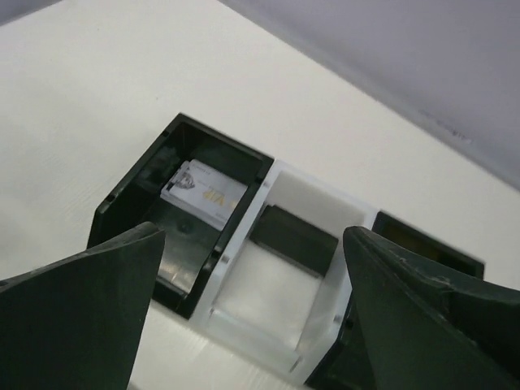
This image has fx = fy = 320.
Viewing this photo upside down, on which side of the silver credit card at pixel (205, 193) does the dark card at pixel (292, 238) appear: left or right?
left
Which side edge of the image does the silver credit card at pixel (205, 193) manage to be nearer to than the dark card at pixel (292, 238), right or left?
left
